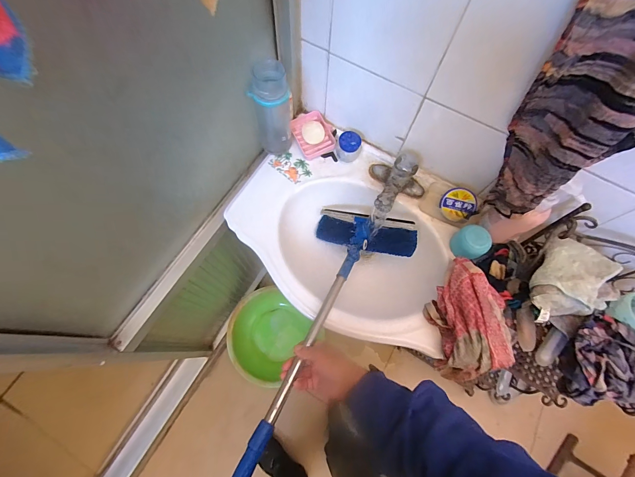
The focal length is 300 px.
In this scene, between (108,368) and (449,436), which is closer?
(449,436)

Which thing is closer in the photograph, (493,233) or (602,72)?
(602,72)

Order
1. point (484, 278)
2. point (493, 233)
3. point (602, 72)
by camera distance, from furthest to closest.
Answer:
point (493, 233)
point (484, 278)
point (602, 72)

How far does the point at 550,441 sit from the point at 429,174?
1173mm

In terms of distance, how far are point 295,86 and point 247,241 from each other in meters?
0.368

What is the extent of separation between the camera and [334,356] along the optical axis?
0.473 m

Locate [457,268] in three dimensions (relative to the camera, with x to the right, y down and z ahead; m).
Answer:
(0.265, 0.056, 0.563)

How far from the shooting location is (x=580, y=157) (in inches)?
15.79

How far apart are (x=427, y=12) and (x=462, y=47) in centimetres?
7.4

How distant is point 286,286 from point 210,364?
2.529 ft

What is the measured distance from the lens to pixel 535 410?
1159 mm

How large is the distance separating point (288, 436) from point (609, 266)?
103.8 cm

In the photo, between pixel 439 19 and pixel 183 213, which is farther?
pixel 183 213

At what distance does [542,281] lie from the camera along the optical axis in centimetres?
51.7

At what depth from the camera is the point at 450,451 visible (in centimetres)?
30.9

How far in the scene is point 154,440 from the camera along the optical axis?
3.528ft

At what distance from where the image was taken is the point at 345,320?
587 millimetres

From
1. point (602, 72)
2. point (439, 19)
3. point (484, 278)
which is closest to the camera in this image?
point (602, 72)

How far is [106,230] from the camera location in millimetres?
497

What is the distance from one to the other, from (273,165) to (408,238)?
34.7cm

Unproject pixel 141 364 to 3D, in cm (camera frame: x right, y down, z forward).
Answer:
(-65.8, 47.1, 111.3)

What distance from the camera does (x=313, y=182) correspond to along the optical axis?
0.684 m

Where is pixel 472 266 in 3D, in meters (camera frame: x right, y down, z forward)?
(0.290, 0.052, 0.557)
